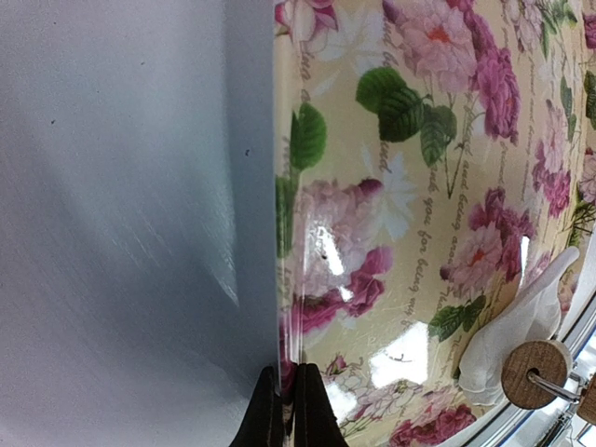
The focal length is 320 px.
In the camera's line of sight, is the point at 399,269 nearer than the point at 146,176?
No

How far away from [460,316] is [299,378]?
0.08 m

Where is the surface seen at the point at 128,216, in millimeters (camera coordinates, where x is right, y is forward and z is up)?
(-36, 65, 0)

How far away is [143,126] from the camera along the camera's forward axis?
61mm

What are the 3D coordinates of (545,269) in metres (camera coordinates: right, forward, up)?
(0.139, 0.133, -0.028)

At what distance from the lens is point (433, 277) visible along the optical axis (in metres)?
0.10

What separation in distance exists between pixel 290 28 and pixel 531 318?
155mm

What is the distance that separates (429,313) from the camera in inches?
4.29

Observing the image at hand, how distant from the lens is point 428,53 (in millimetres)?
77

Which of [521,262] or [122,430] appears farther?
[521,262]

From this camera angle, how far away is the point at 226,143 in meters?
0.07

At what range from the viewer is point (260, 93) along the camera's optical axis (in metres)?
0.07

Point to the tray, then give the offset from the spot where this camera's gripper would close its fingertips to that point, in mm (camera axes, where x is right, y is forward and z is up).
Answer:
(419,214), offset (40, -1, 53)

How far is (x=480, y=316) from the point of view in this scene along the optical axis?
12.5 centimetres

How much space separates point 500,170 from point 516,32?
57mm

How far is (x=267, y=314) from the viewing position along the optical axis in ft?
0.28

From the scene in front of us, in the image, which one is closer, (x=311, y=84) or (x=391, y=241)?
(x=311, y=84)

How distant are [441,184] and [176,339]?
0.09m
